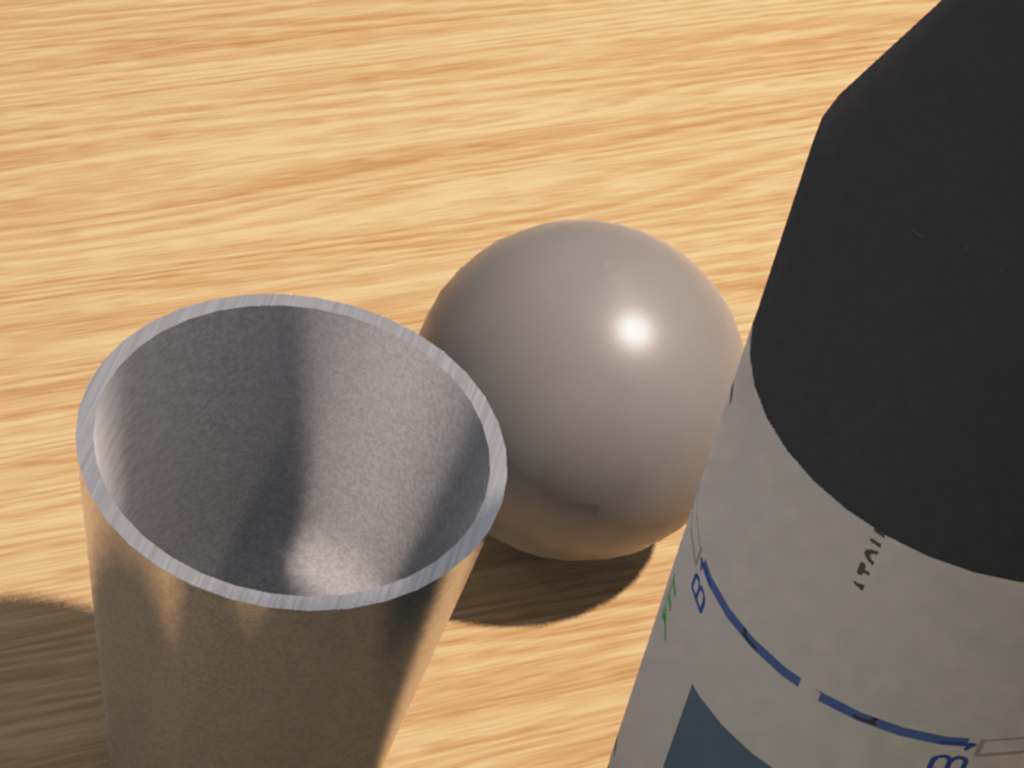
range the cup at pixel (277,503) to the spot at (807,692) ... 5.4 in
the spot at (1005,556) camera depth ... 14.3 in
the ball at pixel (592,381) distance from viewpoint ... 20.0 in
